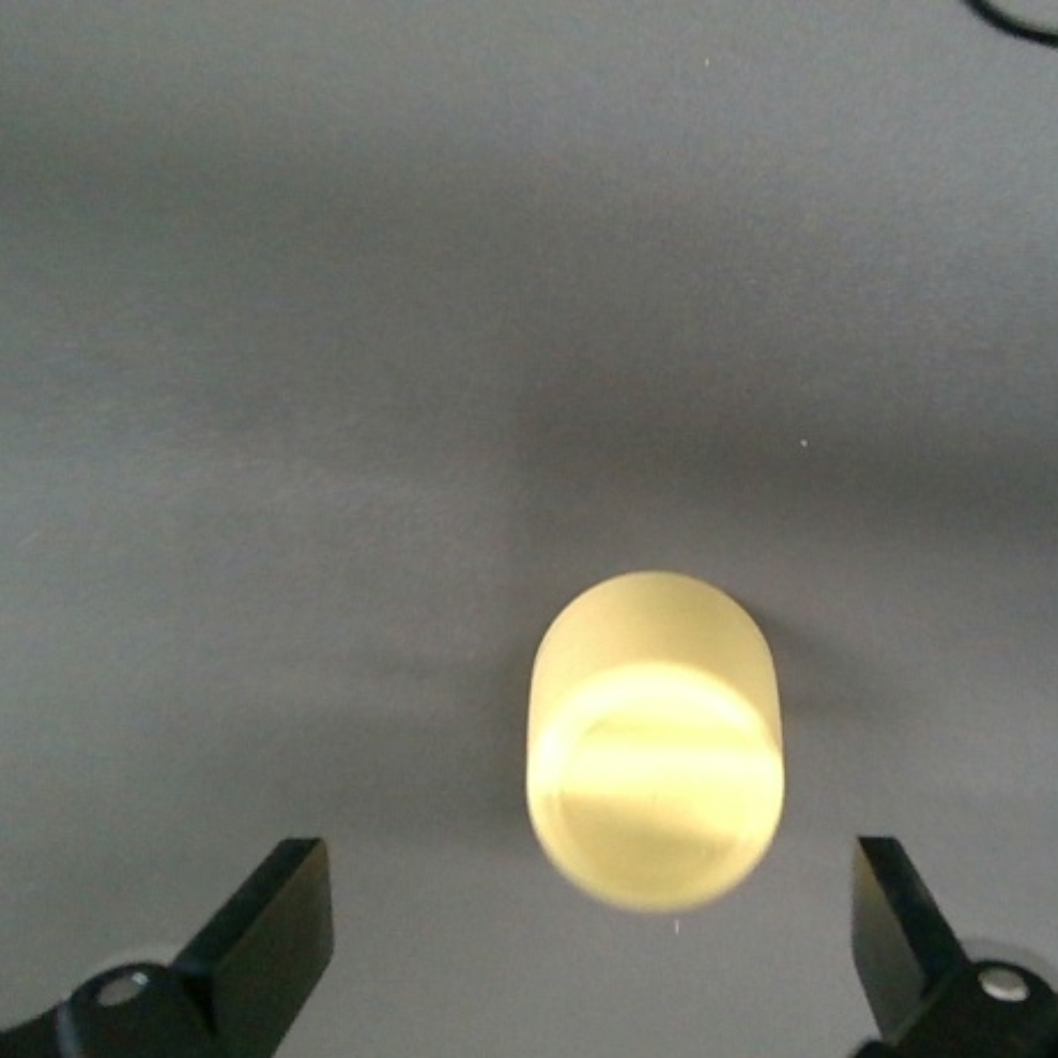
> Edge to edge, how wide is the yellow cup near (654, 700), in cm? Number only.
5.5
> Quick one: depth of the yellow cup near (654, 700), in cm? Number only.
18.8
